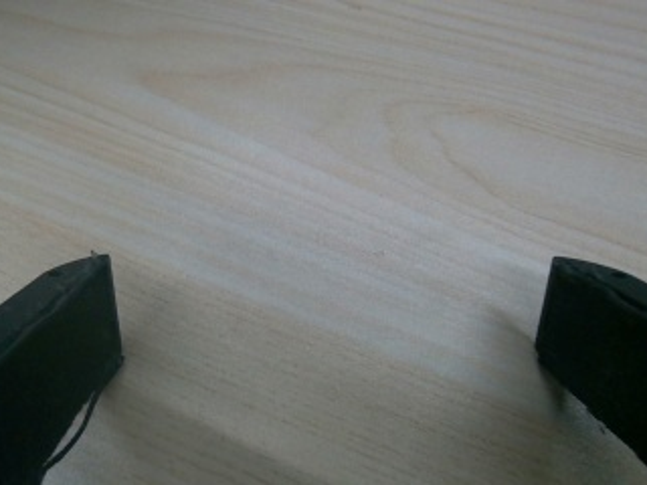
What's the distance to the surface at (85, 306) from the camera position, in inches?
2.7 in.
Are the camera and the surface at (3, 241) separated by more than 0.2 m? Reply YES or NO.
NO
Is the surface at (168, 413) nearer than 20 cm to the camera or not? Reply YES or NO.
YES
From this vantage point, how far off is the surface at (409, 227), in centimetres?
Somewhere near 11.5 cm.
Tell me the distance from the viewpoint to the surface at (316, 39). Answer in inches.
About 5.7 in.
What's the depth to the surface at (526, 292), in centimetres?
10.9 cm or so.
